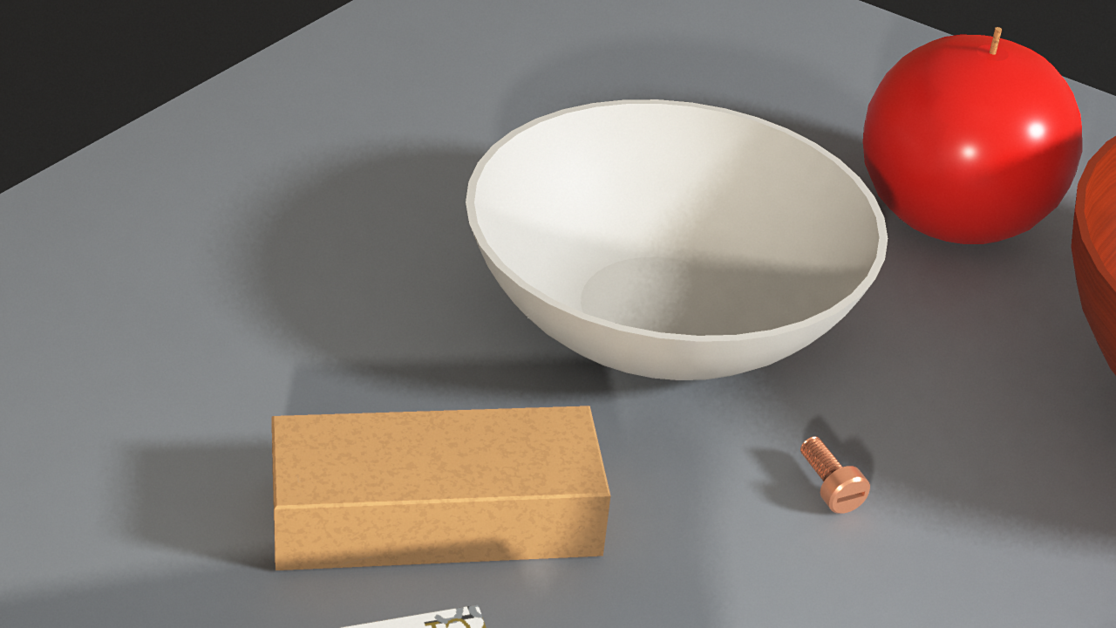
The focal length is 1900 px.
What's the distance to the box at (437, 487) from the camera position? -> Approximately 574 mm.
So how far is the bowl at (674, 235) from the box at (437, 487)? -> Approximately 190 mm.
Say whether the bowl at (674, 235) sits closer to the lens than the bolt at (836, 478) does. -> No.
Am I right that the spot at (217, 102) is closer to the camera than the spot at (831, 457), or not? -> No.
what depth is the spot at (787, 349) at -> Approximately 630 mm.
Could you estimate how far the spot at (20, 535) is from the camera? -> Approximately 583 mm.
